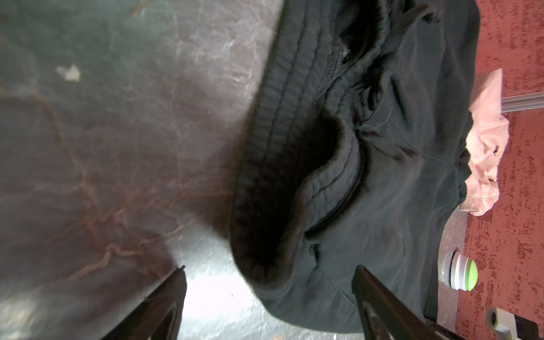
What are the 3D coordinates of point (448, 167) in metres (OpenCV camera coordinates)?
(0.279, -0.002, 0.298)

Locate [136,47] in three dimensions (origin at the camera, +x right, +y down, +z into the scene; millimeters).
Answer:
(-63, -53, 90)

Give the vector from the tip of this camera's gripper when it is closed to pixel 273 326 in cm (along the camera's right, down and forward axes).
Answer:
(0.4, 6.2, 5.2)

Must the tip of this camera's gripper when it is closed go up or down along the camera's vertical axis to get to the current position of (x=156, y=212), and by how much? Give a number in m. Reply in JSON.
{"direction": "up", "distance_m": 0.030}

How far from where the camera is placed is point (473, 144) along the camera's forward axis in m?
0.45

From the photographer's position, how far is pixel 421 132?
0.867 ft

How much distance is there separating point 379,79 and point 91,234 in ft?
0.67

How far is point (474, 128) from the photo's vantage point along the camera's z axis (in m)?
0.44

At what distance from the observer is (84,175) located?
0.266 feet

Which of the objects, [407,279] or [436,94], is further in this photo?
[436,94]

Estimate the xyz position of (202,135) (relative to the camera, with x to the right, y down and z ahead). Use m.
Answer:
(-0.039, -0.018, 0.109)

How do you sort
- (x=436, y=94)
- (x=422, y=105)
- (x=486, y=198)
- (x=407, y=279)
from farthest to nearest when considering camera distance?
(x=486, y=198) > (x=436, y=94) > (x=422, y=105) > (x=407, y=279)

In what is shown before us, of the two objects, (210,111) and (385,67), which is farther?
(385,67)

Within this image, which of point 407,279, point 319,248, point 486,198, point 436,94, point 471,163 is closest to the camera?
point 319,248

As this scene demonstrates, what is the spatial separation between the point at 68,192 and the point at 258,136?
0.09 meters

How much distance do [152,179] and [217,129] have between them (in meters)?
0.04

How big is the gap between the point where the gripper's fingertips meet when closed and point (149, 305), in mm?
50

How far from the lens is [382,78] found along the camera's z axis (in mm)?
153

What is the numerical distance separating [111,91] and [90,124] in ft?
0.05

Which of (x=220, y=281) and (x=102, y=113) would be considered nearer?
(x=102, y=113)

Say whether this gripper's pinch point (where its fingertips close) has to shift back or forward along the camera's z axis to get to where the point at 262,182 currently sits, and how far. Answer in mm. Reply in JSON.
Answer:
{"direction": "forward", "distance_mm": 31}

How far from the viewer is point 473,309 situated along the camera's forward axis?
56.5 centimetres

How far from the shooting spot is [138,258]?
93mm

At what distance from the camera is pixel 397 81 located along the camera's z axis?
195 millimetres

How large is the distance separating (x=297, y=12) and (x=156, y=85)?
0.11 metres

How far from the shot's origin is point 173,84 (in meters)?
0.10

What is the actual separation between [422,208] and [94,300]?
0.35m
